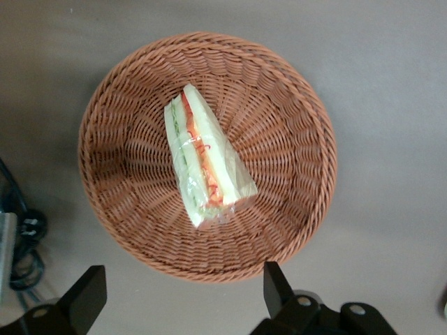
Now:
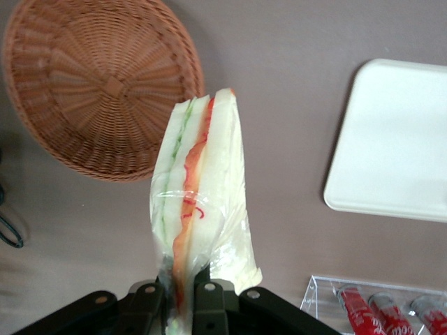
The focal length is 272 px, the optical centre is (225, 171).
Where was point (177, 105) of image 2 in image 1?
moved
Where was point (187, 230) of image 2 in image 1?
moved
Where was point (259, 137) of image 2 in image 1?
[374, 233]
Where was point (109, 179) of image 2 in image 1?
[186, 277]
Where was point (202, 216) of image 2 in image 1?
moved
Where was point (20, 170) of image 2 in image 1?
[68, 244]
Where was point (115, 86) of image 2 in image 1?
hidden
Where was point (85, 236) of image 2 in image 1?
[132, 325]
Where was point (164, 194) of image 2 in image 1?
moved
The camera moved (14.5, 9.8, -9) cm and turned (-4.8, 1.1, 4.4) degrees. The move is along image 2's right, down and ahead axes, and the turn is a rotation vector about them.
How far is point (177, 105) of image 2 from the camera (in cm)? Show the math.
Match in image 1: it moved, so can't triangulate
Depth by eye ≈ 19.4 cm
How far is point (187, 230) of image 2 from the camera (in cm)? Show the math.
Match in image 1: it moved, so can't triangulate
Depth by eye ≈ 13.1 cm
